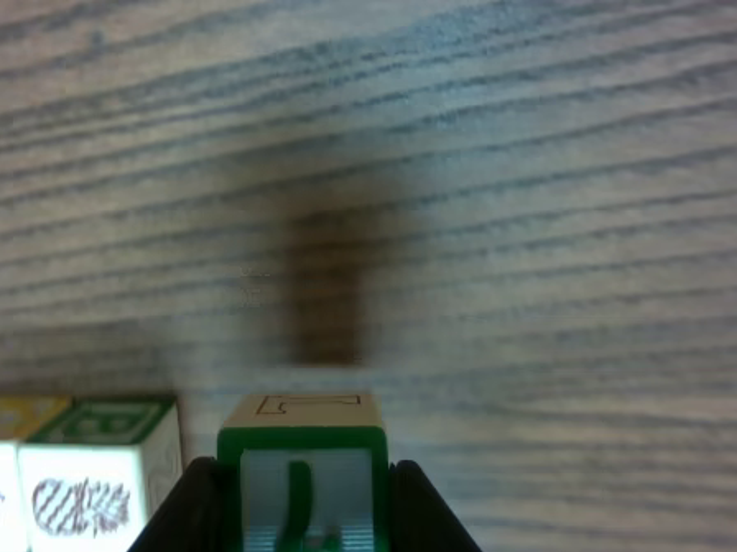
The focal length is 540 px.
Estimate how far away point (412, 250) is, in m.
0.142
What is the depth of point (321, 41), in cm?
13.3
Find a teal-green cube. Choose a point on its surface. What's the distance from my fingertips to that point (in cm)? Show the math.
Where the fingertips would meet: pixel (322, 489), depth ≈ 9.5 cm
Teal-green cube: pixel (301, 441), depth ≈ 8.5 cm
Ahead = object depth − fingertip depth = 8.5 − 9.5 = -1.0 cm
Right of the fingertips ≈ -0.3 cm
Down from the fingertips ≈ -1.1 cm
Straight-line distance = √(ahead² + right² + down²) = √((-1.0)² + (-0.3)² + (-1.1)²) = 1.5 cm
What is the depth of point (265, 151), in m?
0.139
